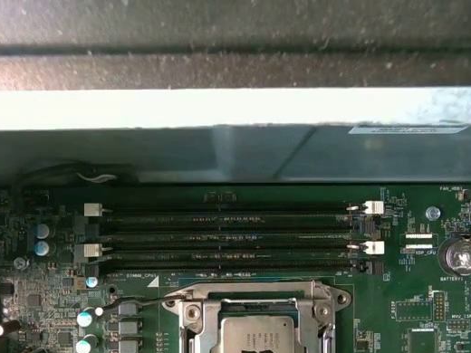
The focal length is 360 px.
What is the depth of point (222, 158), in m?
0.151
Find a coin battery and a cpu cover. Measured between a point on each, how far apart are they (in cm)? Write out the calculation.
Coin battery: at (462, 256), depth ≈ 19.3 cm
Cpu cover: at (197, 348), depth ≈ 18.8 cm
Offset in the image plane ≈ 15.1 cm
Depth offset = 19.3 - 18.8 = 0.5 cm
Distance = √(offset in the image plane² + depth offset²) = √(15.1² + 0.5²) = 15.1 cm
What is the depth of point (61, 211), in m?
0.196
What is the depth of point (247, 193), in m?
0.198
